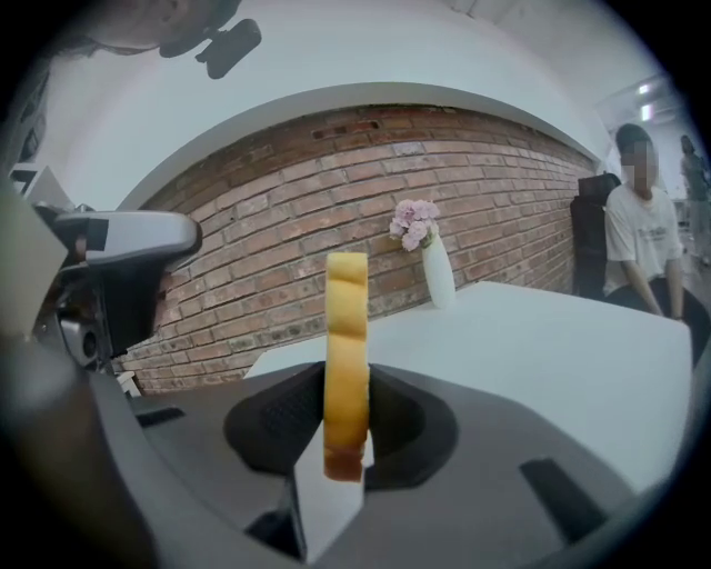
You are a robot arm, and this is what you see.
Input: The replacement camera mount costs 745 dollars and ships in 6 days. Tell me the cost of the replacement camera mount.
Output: The replacement camera mount costs 745 dollars.
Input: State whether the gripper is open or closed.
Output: The gripper appears to be closed around an object.
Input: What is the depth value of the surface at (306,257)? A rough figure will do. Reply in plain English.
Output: The surface at (306,257) lies at roughly 18 in from the camera.
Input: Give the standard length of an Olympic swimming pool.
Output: 50 metres
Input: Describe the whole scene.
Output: A gripper holds a yellow, bumpy-edged object in front of a white table, with a white vase of pink flowers near a brick wall. A person in a white T-shirt sits on the right, and another person stands farther back.
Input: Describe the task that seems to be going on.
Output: The gripper seems to be picking up or moving a yellow object near a white table.
